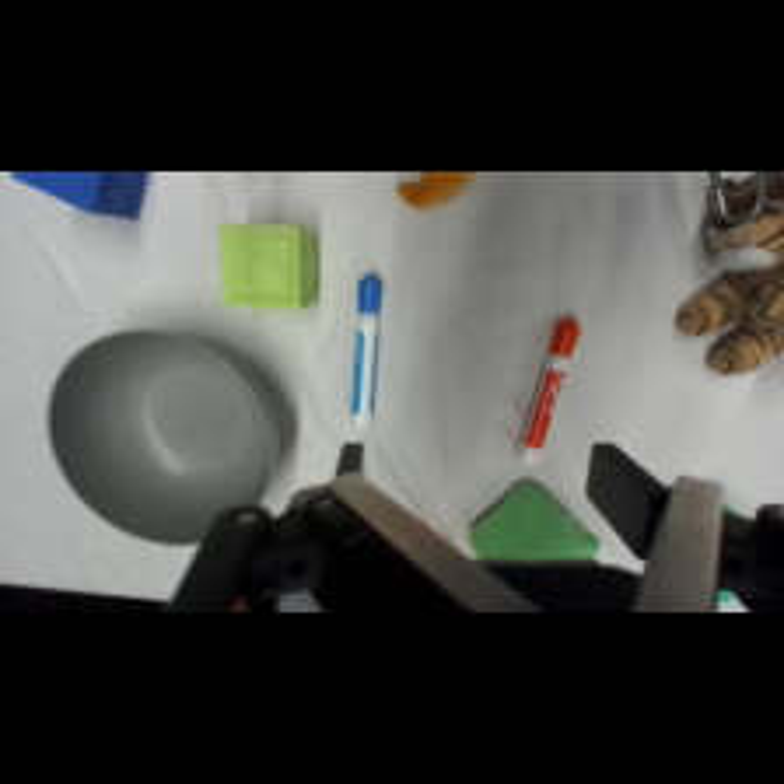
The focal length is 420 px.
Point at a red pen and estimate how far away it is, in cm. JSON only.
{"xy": [551, 383], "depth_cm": 32.6}
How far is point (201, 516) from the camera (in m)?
0.366
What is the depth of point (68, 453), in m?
0.332
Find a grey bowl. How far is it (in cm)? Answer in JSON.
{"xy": [162, 432], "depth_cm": 37.6}
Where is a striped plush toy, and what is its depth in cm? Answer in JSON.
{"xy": [747, 281], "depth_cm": 29.4}
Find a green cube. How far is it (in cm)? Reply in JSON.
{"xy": [271, 267], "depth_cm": 28.7}
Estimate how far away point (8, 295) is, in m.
0.356
